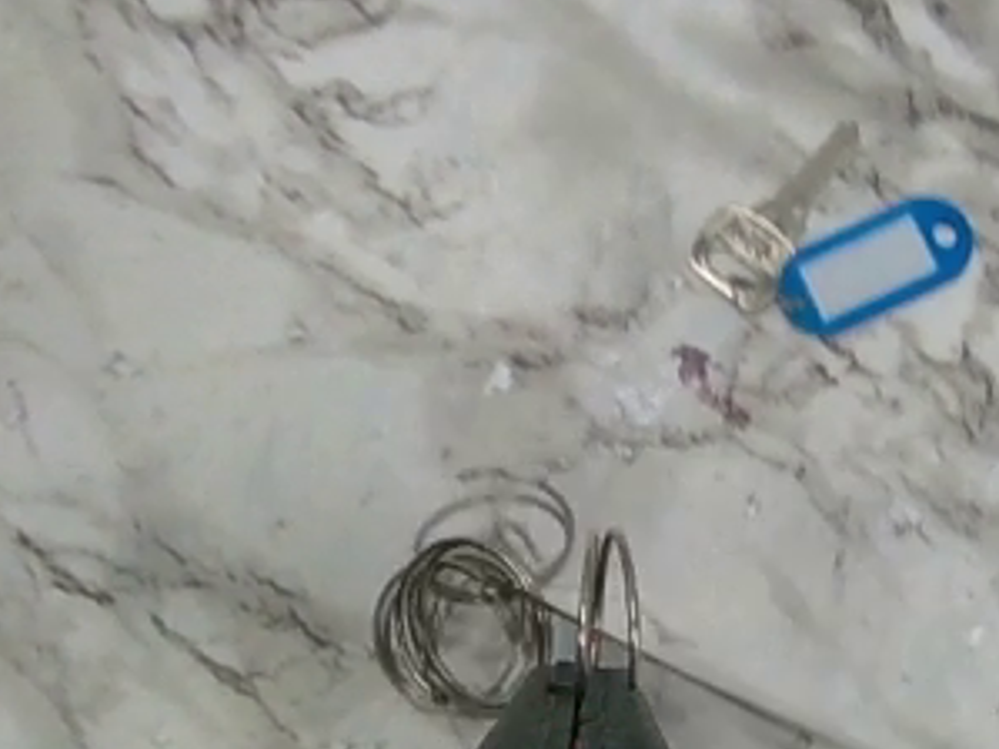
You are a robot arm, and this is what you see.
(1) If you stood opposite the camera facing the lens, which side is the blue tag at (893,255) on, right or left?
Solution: left
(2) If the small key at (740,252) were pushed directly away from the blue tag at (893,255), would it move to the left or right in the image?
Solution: left
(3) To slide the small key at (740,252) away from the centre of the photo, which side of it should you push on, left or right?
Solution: left
